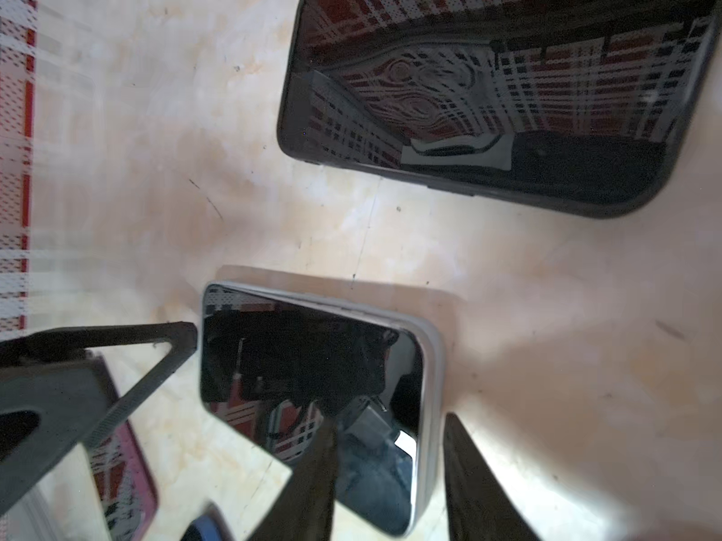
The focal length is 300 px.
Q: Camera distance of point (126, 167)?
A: 26.4 cm
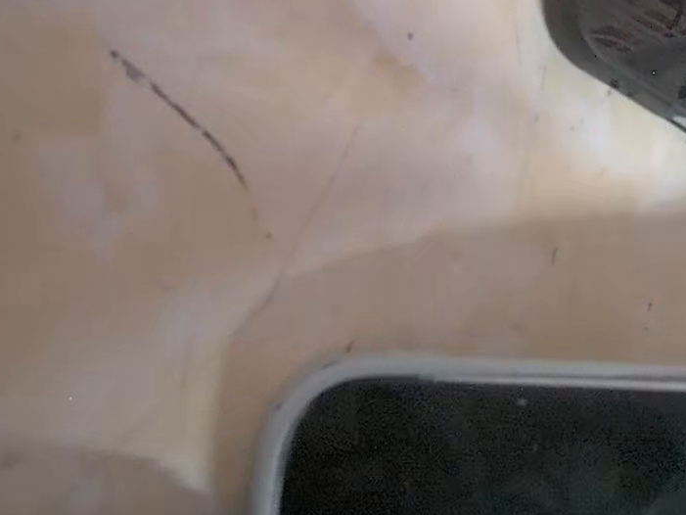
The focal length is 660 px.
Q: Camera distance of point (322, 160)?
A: 11.2 cm
